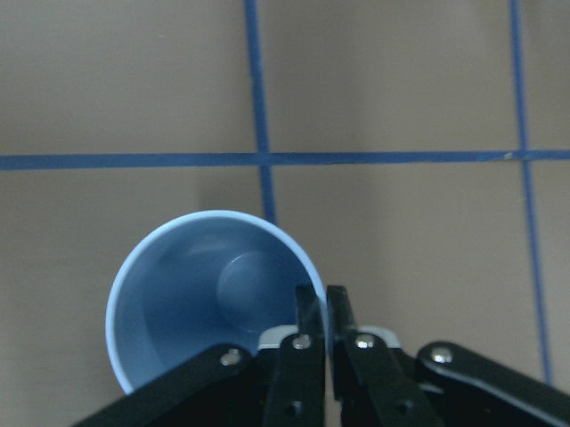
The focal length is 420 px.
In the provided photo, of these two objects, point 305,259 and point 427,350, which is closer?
point 427,350

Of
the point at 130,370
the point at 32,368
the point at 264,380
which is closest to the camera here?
the point at 264,380

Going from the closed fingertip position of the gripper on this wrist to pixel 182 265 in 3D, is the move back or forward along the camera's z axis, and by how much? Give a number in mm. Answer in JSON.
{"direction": "forward", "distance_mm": 45}

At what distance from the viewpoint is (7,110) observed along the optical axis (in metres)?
0.297

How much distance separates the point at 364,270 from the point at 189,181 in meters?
0.141

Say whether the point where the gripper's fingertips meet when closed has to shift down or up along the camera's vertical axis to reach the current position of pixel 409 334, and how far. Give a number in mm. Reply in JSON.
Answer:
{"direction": "down", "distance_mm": 49}

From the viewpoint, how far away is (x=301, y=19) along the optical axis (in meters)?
0.294

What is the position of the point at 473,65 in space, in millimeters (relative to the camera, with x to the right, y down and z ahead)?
(130, -106, 299)

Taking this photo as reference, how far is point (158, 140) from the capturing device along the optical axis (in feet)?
0.973

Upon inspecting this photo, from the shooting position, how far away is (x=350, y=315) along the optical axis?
5.26 inches

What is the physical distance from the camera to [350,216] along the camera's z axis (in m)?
0.298

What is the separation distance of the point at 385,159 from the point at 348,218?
0.049 metres

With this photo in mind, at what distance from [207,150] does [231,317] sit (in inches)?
4.68

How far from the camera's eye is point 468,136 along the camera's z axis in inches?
11.78

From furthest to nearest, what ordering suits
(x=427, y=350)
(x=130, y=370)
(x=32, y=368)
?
(x=32, y=368)
(x=130, y=370)
(x=427, y=350)

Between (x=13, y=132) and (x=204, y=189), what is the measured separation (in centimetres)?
14.4

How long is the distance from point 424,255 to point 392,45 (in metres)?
0.151

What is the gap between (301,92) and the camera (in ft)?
0.970

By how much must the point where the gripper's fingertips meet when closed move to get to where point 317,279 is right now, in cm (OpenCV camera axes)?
(-0.2, -1.4, -0.6)

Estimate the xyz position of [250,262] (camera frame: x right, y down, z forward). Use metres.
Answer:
(-0.025, 0.030, 0.247)

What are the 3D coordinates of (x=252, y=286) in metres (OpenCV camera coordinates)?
(-0.024, 0.044, 0.249)

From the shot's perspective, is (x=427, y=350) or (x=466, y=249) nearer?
(x=427, y=350)

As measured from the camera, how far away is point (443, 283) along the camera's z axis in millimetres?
299

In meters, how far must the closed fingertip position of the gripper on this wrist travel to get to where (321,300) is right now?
0.014

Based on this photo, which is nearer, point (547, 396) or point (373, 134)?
point (547, 396)

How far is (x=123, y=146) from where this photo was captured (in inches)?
11.69

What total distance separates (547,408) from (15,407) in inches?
12.90
